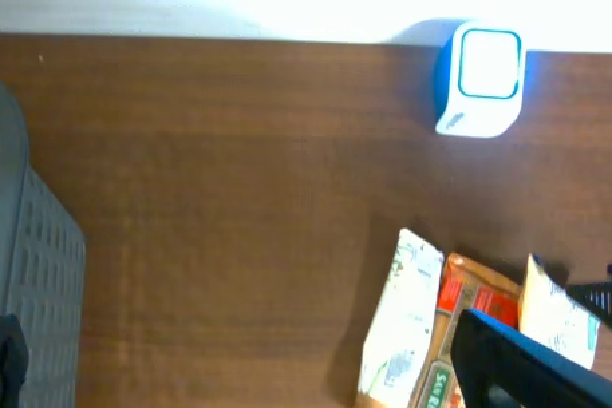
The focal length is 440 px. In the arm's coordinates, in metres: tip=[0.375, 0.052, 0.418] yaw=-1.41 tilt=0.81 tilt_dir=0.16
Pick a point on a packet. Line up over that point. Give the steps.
Packet: at (403, 321)
Going straight down, the gripper lands at: (240, 342)
Error right in the picture ~ 0.179 m
Error up in the picture ~ 0.022 m
Picture right, in the arm's axes = (cos(yaw), sin(yaw)) = (cos(-1.41), sin(-1.41)) = (0.160, -0.987)
Picture up, in the arm's axes = (-sin(yaw), cos(yaw)) = (0.987, 0.160)
Move = error right * picture right + error up * picture up = 0.179 * (0.160, -0.987) + 0.022 * (0.987, 0.160) = (0.050, -0.173) m
Target = tip + move = (0.375, 0.052) + (0.050, -0.173) = (0.425, -0.121) m
Distance to move = sqrt(0.050**2 + (-0.173)**2) = 0.180 m
Lined up already (within 0.02 m)? 0.180 >= 0.02, so no
